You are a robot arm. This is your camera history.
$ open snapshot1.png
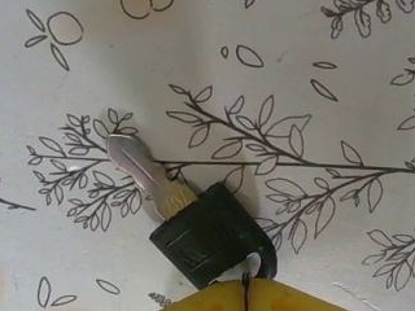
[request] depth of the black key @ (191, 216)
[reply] about 9.5 cm
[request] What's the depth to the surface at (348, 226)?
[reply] about 9.7 cm
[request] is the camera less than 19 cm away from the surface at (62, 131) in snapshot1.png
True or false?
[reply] true
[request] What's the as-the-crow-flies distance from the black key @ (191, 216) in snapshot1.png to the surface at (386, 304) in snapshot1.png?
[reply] about 4.5 cm
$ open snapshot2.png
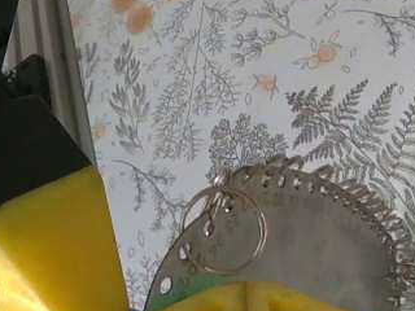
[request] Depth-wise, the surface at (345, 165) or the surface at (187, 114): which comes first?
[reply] the surface at (345, 165)
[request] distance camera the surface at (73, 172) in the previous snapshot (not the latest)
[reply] about 9.5 cm
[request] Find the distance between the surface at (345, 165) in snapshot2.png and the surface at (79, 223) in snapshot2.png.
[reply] about 21.0 cm
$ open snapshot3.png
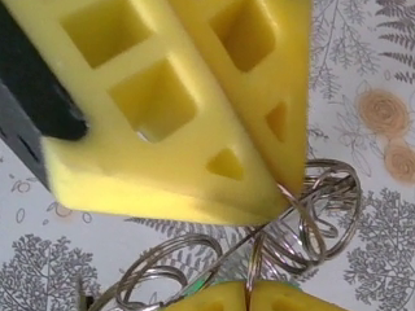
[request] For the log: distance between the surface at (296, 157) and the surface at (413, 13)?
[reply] about 38.5 cm
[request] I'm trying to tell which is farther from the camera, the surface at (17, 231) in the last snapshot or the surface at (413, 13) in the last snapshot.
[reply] the surface at (413, 13) in the last snapshot
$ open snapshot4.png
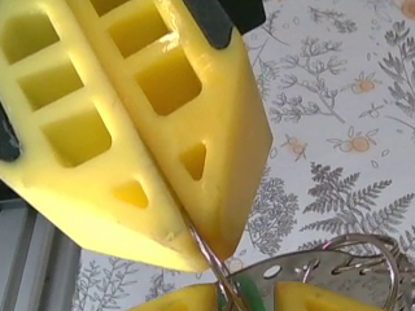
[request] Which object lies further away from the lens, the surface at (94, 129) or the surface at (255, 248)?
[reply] the surface at (255, 248)
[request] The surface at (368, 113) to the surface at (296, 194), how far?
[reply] about 8.8 cm
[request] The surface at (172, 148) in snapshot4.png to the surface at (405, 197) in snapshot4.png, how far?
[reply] about 26.4 cm
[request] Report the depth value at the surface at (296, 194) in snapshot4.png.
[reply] about 33.6 cm
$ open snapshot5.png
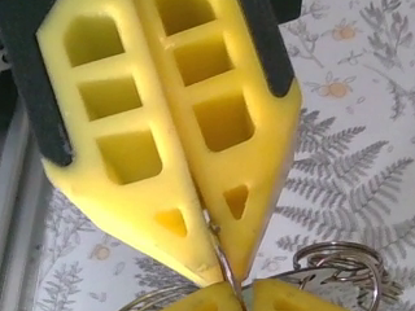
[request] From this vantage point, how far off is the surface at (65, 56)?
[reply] about 9.7 cm
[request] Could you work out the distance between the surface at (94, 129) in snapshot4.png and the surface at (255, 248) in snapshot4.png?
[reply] about 23.6 cm
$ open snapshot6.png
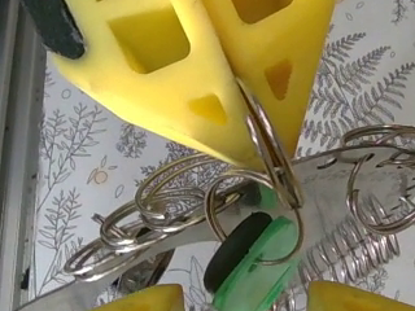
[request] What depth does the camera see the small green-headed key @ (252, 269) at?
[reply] about 10.2 cm
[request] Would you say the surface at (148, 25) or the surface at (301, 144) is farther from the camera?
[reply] the surface at (301, 144)
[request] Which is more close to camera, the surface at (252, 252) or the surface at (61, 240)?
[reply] the surface at (252, 252)
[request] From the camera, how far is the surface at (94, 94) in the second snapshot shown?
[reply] about 43.7 cm
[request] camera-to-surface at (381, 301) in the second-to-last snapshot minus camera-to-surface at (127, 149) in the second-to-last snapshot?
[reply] about 17.8 cm
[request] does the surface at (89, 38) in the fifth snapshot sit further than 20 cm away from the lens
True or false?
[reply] false
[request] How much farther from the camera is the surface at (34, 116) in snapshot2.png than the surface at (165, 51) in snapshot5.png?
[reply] 3.1 cm
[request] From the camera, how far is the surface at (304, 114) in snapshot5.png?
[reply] about 34.8 cm
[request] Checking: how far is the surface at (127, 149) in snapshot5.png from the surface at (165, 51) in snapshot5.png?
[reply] about 2.0 cm
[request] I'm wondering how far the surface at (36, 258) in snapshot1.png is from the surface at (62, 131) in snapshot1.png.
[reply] about 2.9 cm
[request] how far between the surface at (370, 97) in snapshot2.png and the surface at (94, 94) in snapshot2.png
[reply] about 24.1 cm
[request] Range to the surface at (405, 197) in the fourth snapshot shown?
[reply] about 31.7 cm
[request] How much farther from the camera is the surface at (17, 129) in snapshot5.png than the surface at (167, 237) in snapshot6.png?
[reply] 24.0 cm
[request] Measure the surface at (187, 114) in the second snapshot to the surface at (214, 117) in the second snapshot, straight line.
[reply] about 2.5 cm
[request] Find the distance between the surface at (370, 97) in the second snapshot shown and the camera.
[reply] about 29.6 cm
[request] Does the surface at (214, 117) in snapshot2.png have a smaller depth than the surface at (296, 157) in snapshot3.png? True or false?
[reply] false
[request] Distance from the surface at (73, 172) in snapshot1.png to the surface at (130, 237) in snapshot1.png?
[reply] about 1.7 cm
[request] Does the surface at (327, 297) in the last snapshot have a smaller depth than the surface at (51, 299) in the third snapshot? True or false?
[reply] true
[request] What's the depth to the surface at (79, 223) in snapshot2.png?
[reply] about 11.0 cm
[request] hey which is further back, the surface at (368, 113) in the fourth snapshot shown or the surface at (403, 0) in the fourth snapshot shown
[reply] the surface at (403, 0) in the fourth snapshot shown
